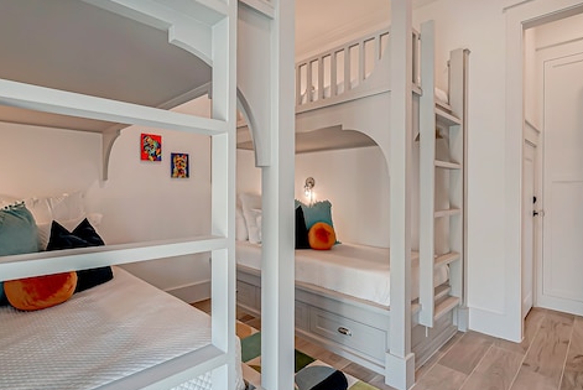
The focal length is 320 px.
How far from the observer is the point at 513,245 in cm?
250

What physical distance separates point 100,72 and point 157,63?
0.32 m

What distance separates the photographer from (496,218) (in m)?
2.57

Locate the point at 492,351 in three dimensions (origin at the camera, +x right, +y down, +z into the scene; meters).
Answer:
(1.38, 1.09, 2.33)

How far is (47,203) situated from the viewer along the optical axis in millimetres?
2090

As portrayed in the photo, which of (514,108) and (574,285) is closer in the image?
(514,108)

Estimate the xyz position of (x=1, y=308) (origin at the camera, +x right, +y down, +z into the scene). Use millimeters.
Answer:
(-1321, 518, 1317)

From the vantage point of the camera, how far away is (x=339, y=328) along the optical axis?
2.21 m

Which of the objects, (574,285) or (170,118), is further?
(574,285)

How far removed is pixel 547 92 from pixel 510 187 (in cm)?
145

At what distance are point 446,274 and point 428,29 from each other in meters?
1.80

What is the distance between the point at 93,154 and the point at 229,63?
2.28 m

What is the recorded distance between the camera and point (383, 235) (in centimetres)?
320

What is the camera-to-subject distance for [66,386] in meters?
0.78

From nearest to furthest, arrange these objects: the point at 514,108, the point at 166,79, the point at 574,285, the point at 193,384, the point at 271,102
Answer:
the point at 193,384, the point at 271,102, the point at 166,79, the point at 514,108, the point at 574,285

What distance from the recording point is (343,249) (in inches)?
117

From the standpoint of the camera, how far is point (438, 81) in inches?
120

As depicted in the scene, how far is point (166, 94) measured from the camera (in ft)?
5.78

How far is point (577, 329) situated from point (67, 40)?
3874 millimetres

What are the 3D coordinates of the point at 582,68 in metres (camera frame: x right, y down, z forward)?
(2.60, -1.14, 3.10)

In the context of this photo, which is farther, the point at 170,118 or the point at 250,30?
the point at 250,30

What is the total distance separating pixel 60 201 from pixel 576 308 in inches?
174

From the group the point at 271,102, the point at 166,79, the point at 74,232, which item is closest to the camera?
the point at 271,102
